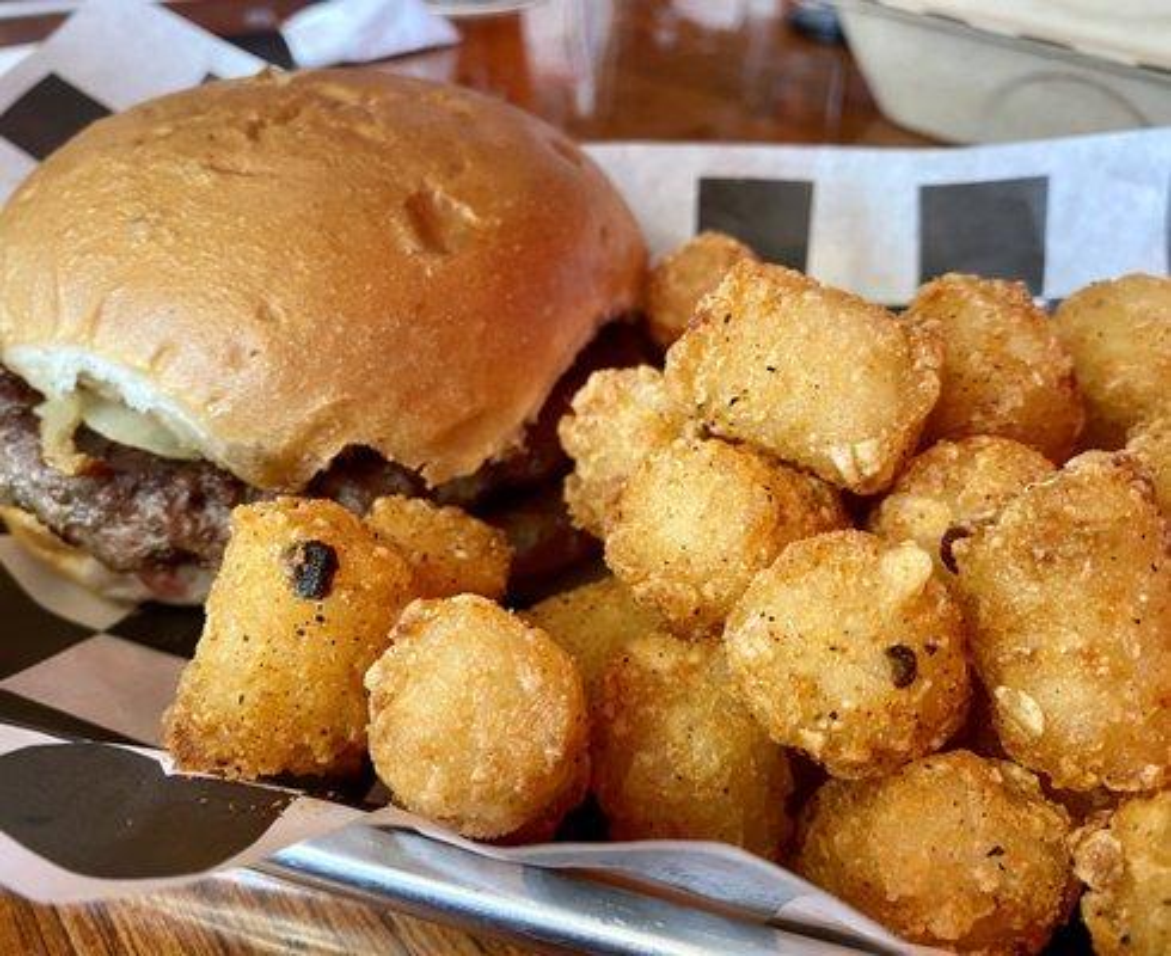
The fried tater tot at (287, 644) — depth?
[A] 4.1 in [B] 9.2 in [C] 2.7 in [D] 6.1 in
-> B
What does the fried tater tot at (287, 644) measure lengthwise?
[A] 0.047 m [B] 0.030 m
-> B
